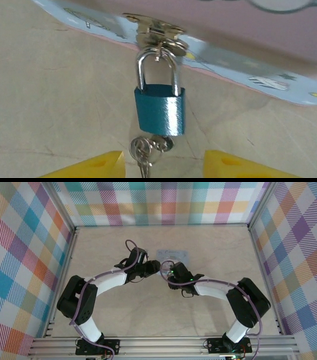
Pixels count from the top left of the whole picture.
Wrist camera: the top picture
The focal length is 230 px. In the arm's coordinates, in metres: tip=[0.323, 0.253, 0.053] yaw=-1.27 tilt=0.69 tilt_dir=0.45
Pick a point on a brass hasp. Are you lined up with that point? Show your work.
Brass hasp: pixel (156, 31)
Spot straight below the gripper: (171, 152)
Offset right in the picture ≈ 0.000 m
Offset up in the picture ≈ 0.049 m
Picture right, in the arm's axes = (cos(yaw), sin(yaw)) = (cos(-1.27), sin(-1.27)) = (0.296, -0.955)
Picture up, in the arm's axes = (-sin(yaw), cos(yaw)) = (0.955, 0.296)
Move = offset right × picture right + offset up × picture up = 0.000 × (0.296, -0.955) + 0.049 × (0.955, 0.296) = (0.047, 0.015) m
Target = tip + move = (0.323, 0.253) + (0.047, 0.015) = (0.370, 0.268) m
Length of the move = √(0.047² + 0.015²) = 0.049 m
Lined up (within 0.02 m)? 0.049 ≥ 0.02, so no
